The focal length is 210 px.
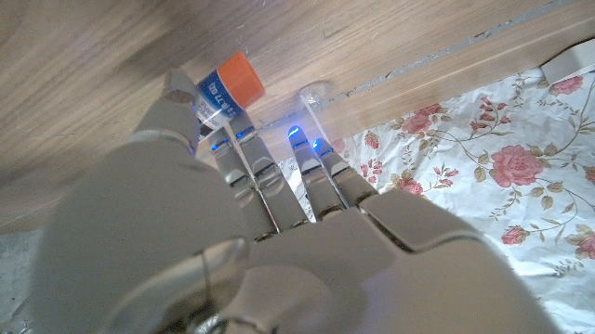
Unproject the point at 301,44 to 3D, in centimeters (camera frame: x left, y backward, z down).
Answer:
(-0.8, -19.3, -10.8)

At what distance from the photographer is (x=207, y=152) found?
387 mm

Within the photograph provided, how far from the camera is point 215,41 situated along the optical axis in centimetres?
16.3

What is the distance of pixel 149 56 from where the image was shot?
0.522 feet

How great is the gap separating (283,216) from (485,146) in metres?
0.54

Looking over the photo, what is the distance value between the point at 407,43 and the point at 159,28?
0.803 ft

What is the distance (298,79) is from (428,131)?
1.312 feet

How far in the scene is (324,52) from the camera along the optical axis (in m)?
0.21

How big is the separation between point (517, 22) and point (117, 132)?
0.50 meters

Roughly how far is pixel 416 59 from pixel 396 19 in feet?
0.34

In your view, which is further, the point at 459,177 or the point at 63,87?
the point at 459,177

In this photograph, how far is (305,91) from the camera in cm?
27.0

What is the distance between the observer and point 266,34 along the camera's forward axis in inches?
6.73

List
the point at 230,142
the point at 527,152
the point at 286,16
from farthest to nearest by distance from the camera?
1. the point at 527,152
2. the point at 286,16
3. the point at 230,142

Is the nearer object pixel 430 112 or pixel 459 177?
pixel 459 177

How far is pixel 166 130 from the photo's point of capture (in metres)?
0.08

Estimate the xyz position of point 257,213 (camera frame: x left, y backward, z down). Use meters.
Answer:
(0.019, -0.113, 0.021)

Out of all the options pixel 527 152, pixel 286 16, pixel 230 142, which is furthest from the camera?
pixel 527 152

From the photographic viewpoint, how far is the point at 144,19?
0.13 metres

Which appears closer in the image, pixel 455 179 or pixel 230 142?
pixel 230 142

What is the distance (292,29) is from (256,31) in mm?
30

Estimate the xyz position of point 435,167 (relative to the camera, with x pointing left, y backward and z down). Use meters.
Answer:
(-0.324, -0.472, -0.009)

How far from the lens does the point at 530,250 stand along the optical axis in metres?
0.40
